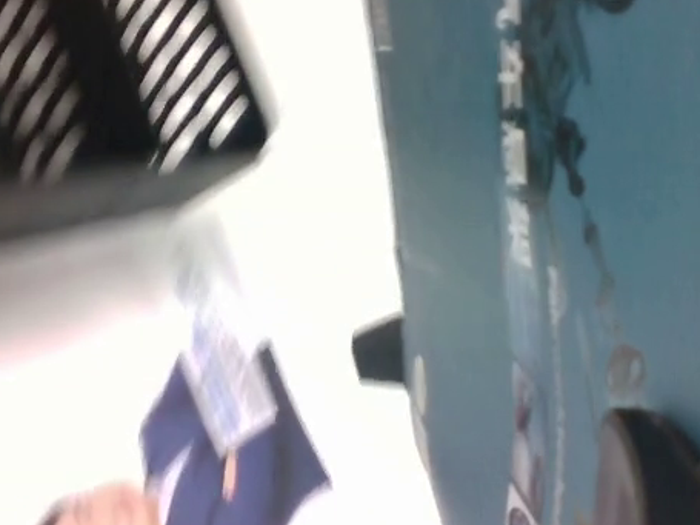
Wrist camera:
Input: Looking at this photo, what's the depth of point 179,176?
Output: About 48.2cm
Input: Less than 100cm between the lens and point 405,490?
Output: Yes
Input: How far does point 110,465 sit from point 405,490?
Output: About 22.2cm
